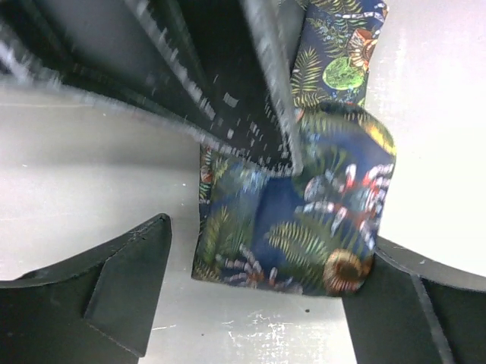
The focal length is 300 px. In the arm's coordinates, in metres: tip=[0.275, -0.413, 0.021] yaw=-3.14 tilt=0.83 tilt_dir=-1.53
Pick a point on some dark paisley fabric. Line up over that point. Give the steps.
Dark paisley fabric: at (298, 234)
Going straight down, the gripper lands at: (248, 220)
Gap right in the image ≈ 0.018 m
Gap up in the image ≈ 0.005 m (measured parallel to the ground, though from here the point appears below the landing spot)
Image right, in the arm's axes = (cos(yaw), sin(yaw)) = (cos(-3.14), sin(-3.14)) = (-1.000, -0.002)
Image up, in the arm's axes = (-sin(yaw), cos(yaw)) = (0.002, -1.000)
Move = gap right × image right + gap up × image up = 0.018 × (-1.000, -0.002) + 0.005 × (0.002, -1.000) = (-0.018, -0.005) m
New position = tip + move = (0.275, -0.413) + (-0.018, -0.005) = (0.257, -0.418) m
Distance to move = √((-0.018)² + (-0.005)²) = 0.019 m
Lined up before the move (within 0.02 m)? 0.019 < 0.02, so yes
